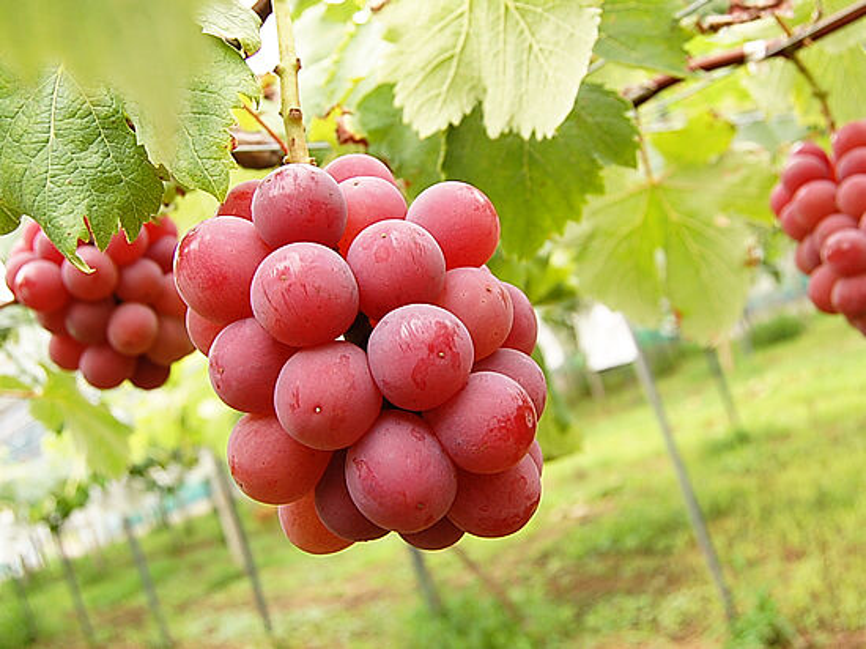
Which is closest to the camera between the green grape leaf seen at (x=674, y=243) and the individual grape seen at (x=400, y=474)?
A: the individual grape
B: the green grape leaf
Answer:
A
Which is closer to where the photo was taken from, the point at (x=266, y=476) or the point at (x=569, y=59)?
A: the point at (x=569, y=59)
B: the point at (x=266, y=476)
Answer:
B
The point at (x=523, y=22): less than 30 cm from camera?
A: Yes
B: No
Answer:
B
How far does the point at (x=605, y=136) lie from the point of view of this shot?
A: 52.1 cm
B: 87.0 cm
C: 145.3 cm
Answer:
A
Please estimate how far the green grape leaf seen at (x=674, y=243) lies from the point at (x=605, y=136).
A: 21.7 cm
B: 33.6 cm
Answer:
A
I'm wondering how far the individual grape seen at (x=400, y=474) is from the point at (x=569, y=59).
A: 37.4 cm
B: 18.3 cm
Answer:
B
